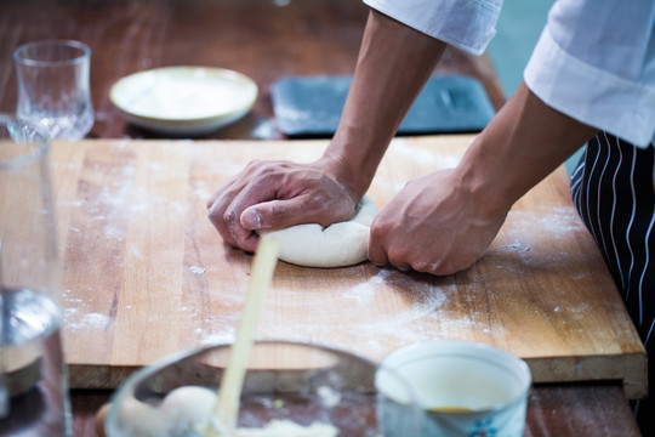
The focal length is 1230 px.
(1) Would a 200 millimetres slot accommodate the clear glass tumbler near column 55, row 86 widthwise? Write 1 for yes and 0 for no.
Solution: 1
(2) Guess the length of the clear glass tumbler near column 55, row 86. A rough figure will do. Say it as you would aloud.
Solution: One hundred six millimetres.
(3) Compute the real length of the ceramic bowl near column 184, row 98. A rough figure will do. Say it as you would aloud.
Solution: One hundred sixty-three millimetres.
(4) Please report the distance between the lens and the wooden cutting board. A rough figure will do. Say it as you would aloud.
Solution: Nine hundred ninety-four millimetres.
(5) Which lies at a shorter distance from the camera: the raw dough near column 328, row 240 or the clear glass tumbler near column 55, row 86?
Solution: The raw dough.
